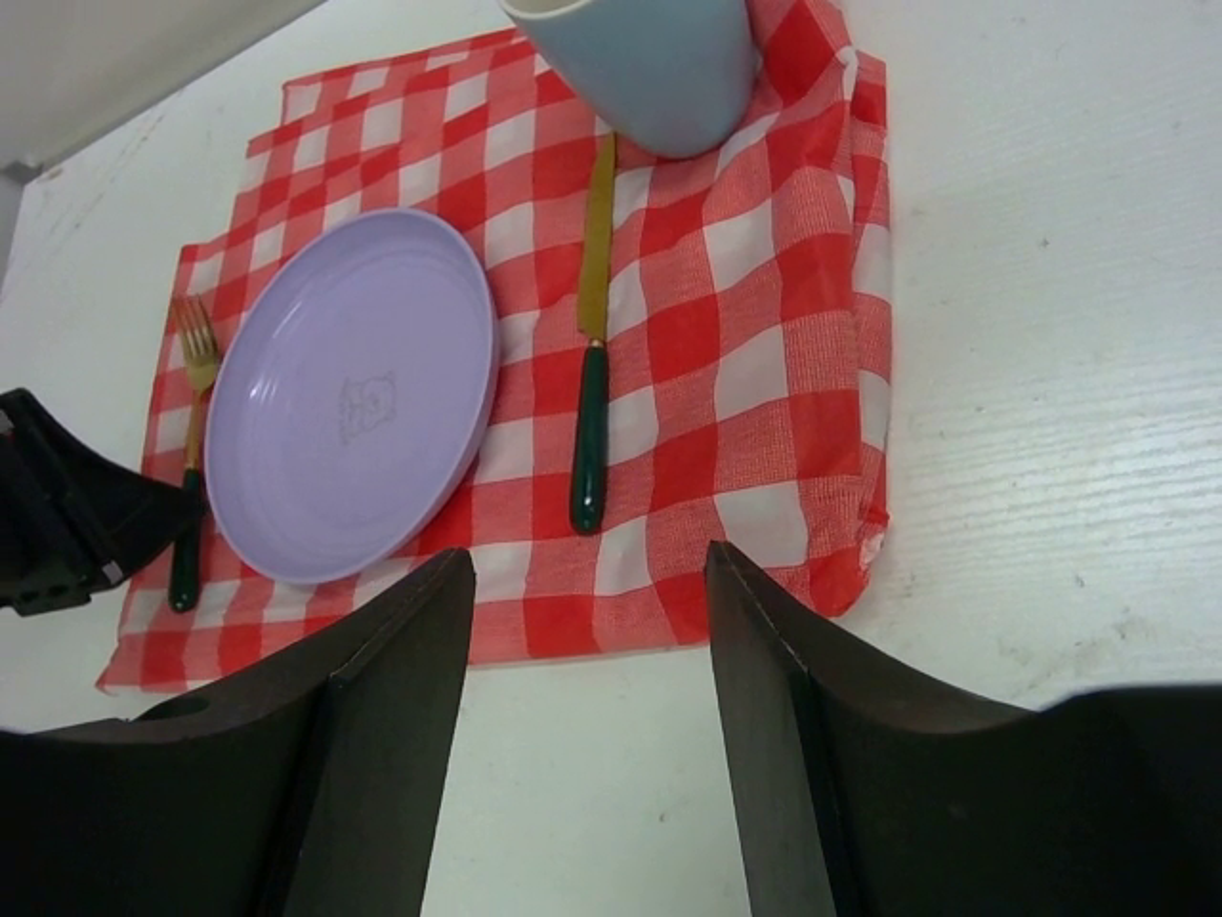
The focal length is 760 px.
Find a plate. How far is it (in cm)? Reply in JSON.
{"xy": [358, 371], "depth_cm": 40.7}
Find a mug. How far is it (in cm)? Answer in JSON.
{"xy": [663, 67], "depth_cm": 28.1}
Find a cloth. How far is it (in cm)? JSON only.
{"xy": [749, 344], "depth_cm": 27.5}
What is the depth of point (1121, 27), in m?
0.272
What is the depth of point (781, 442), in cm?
25.3
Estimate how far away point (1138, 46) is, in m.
0.268
